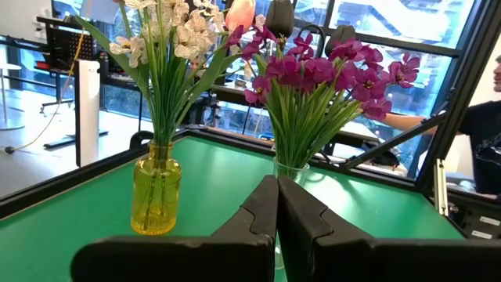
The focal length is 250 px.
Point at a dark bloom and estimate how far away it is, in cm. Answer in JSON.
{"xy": [279, 16], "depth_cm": 29.9}
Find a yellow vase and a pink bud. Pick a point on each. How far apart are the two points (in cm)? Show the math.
Yellow vase: pixel (156, 192), depth ≈ 34.0 cm
Pink bud: pixel (239, 14), depth ≈ 30.5 cm
Offset across the image ≈ 24.9 cm
Depth offset = 34.0 - 30.5 = 3.5 cm
Distance = sqrt(offset across the image^2 + depth offset^2) = sqrt(24.9^2 + 3.5^2) = 25.1 cm
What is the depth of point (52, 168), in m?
2.122
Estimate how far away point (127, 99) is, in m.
3.502
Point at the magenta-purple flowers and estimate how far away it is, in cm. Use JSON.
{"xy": [321, 75], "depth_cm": 25.0}
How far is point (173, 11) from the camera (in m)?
0.265
